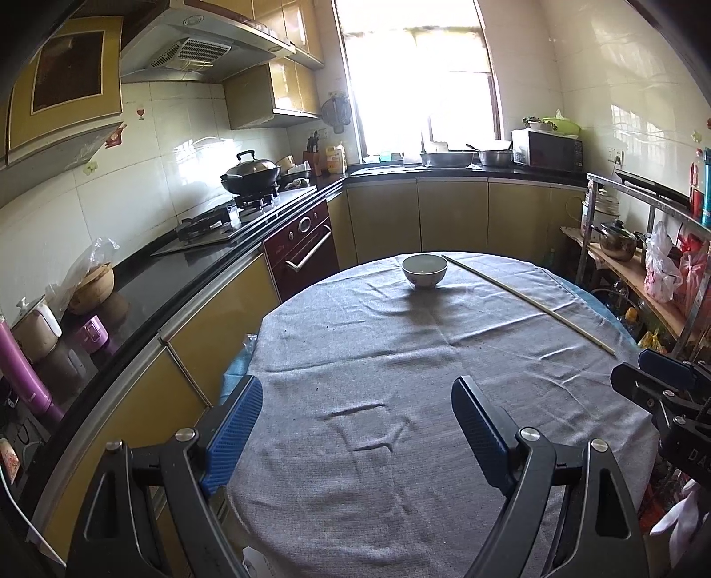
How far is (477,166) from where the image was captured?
4.715ft

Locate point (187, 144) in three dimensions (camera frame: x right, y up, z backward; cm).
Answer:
(-81.2, 78.0, -96.9)

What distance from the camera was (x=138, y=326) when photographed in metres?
0.38

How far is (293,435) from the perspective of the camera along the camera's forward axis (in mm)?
365

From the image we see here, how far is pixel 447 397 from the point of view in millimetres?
385

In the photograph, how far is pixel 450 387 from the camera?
1.307ft

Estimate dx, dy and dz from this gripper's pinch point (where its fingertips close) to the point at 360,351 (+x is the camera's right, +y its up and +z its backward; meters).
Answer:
(0.011, -0.051, -0.374)

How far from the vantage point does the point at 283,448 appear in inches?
13.67

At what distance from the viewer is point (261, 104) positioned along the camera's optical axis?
114.1cm

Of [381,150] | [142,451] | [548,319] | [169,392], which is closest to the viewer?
[142,451]

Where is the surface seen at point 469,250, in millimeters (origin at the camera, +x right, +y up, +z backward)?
(708, 342, -1559)

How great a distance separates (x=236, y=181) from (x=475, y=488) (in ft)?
4.19

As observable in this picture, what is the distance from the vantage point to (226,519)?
0.821ft

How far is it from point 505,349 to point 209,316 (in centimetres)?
62.2

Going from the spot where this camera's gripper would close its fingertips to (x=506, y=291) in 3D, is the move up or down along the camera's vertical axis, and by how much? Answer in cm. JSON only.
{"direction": "up", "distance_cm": 6.8}

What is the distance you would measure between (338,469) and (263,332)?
0.36 metres

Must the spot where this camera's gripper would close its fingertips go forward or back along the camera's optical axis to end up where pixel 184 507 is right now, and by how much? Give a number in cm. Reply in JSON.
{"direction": "back", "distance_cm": 8.7}

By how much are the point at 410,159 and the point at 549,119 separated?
3.586ft

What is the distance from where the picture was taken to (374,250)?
1716 millimetres

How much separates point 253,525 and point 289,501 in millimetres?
62

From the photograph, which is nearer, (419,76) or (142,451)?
(142,451)

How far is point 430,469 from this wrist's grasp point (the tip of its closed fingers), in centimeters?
25.7

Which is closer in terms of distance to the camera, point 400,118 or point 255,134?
point 255,134

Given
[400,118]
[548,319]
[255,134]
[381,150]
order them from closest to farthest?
1. [548,319]
2. [255,134]
3. [400,118]
4. [381,150]

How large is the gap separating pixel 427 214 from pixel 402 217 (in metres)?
0.15

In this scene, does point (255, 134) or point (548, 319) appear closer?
point (548, 319)

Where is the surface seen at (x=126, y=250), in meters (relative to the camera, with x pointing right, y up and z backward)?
(-0.870, 0.210, -0.756)
